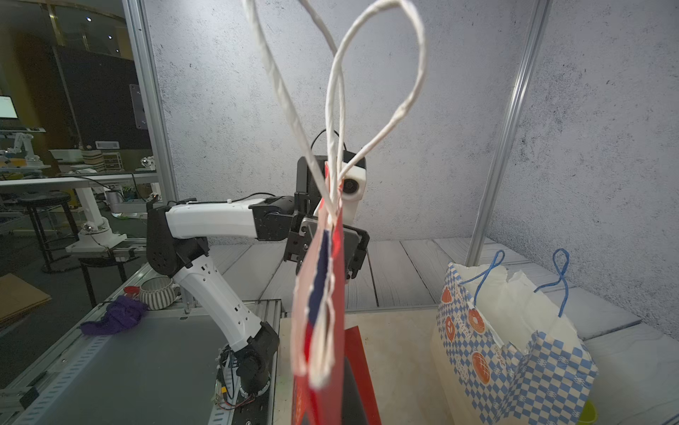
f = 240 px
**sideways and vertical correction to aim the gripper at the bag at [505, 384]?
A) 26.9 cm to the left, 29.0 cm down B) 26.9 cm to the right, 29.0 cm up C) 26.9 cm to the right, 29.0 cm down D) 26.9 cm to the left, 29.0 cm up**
C

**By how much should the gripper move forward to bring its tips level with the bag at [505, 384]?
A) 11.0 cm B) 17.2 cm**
B

